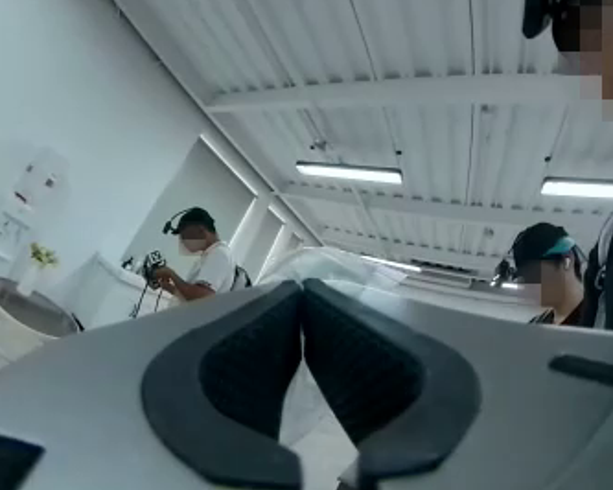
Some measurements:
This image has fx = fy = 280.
The spot at (503, 203) is it farther from camera than the spot at (162, 2)? Yes.
The spot at (323, 52) is how far from the camera? 1.81 metres.
How much distance separates the camera from the spot at (313, 45)? 1.76 metres.
The spot at (153, 209) further away than the spot at (126, 166)? Yes.
How far does the camera sit from the spot at (350, 67)? 1.87 metres.
How far is the spot at (126, 166) from the spot at (503, 203)? 4.22 metres.
